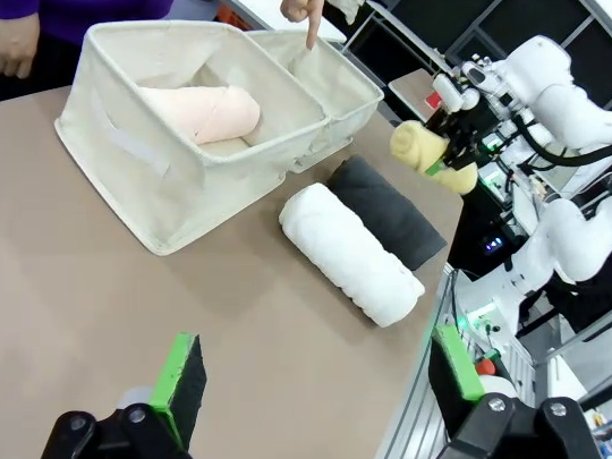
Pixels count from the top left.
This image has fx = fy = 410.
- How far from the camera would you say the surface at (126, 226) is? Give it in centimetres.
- About 40cm.
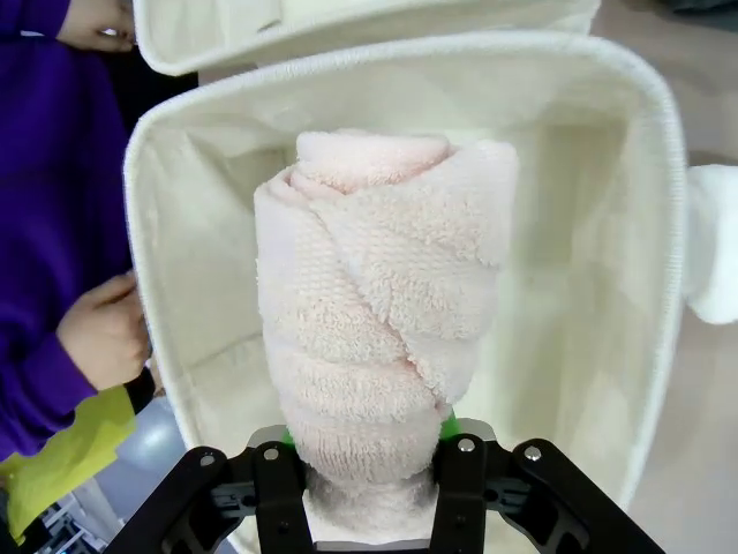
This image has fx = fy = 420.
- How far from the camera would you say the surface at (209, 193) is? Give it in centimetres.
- About 21cm.
